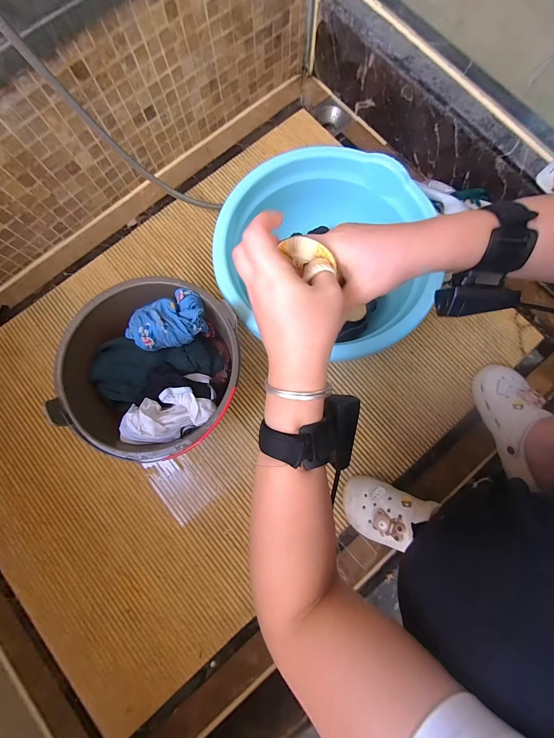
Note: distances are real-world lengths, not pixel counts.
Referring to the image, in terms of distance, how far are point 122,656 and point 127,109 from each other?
994 mm

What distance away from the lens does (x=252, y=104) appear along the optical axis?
71.0cm

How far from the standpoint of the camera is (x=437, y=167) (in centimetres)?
66.0

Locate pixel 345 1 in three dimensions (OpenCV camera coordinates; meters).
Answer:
(0.140, -0.756, 0.582)

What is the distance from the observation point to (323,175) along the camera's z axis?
542 millimetres

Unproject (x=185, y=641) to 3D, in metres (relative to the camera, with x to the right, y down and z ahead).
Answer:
(-0.160, 0.480, 0.498)

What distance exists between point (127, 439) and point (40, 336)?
0.379 meters

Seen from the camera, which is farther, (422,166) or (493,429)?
(422,166)

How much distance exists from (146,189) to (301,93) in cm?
48.0

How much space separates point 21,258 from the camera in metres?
0.620

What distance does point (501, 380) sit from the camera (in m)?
0.549

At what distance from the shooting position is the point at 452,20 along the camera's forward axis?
0.823 meters

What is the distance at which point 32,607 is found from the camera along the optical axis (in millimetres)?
516

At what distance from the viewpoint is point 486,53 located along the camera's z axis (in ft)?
2.770

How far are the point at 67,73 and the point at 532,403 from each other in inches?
37.68

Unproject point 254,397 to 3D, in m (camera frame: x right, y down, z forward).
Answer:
(-0.048, 0.060, 0.595)

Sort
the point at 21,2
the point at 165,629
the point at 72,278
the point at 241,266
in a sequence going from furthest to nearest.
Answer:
the point at 72,278 > the point at 165,629 > the point at 21,2 > the point at 241,266

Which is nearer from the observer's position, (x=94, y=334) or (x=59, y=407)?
(x=59, y=407)

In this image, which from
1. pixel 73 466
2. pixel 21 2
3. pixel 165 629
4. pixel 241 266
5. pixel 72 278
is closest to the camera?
pixel 241 266

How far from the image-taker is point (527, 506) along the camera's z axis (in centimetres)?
49.4

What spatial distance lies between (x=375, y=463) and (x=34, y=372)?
72.7 cm

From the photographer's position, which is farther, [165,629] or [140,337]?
[165,629]

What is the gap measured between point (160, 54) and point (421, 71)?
49.9 centimetres
